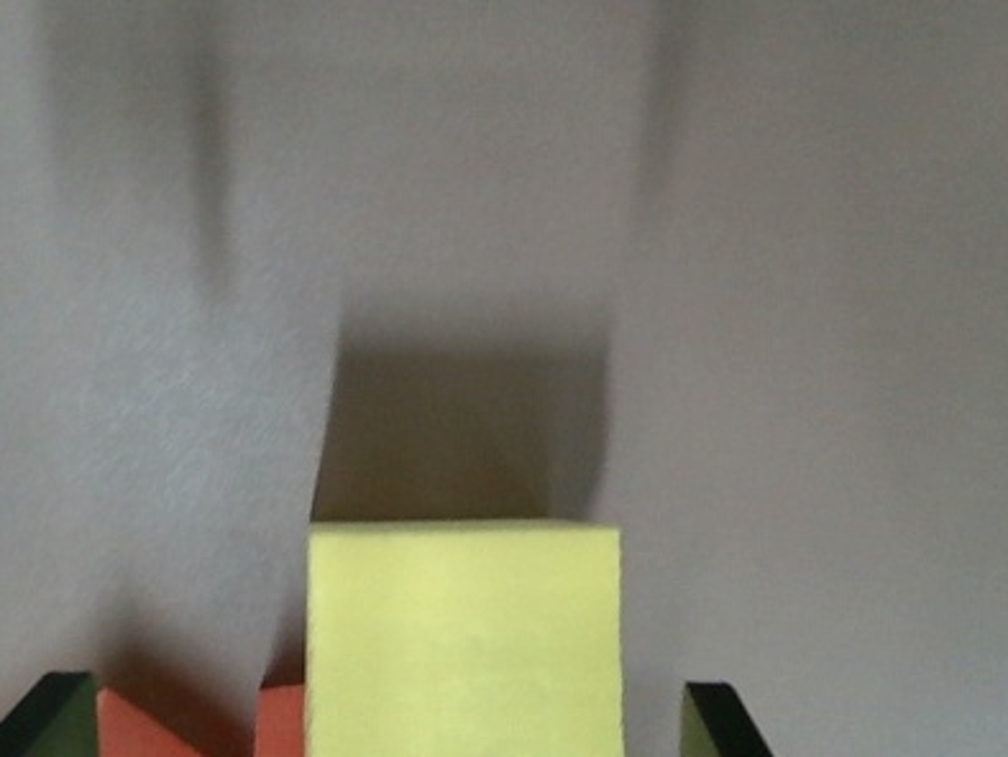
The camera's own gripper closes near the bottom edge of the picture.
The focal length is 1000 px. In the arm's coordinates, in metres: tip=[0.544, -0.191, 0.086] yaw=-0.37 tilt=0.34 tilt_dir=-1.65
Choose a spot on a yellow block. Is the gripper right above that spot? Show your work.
Yellow block: pixel (464, 640)
Spot straight below the gripper: (382, 600)
Offset right in the picture ≈ 0.016 m
Offset up in the picture ≈ -0.009 m
Picture right, in the arm's axes = (cos(yaw), sin(yaw)) = (cos(-0.37), sin(-0.37)) = (0.932, -0.362)
Picture up, in the arm's axes = (-sin(yaw), cos(yaw)) = (0.362, 0.932)
Move = offset right · picture right + offset up · picture up = 0.016 · (0.932, -0.362) + (-0.009) · (0.362, 0.932) = (0.012, -0.014) m
New position = tip + move = (0.544, -0.191) + (0.012, -0.014) = (0.556, -0.205) m
Length of the move = √(0.012² + (-0.014)²) = 0.018 m
Lined up (within 0.02 m)? 0.018 < 0.02, so yes
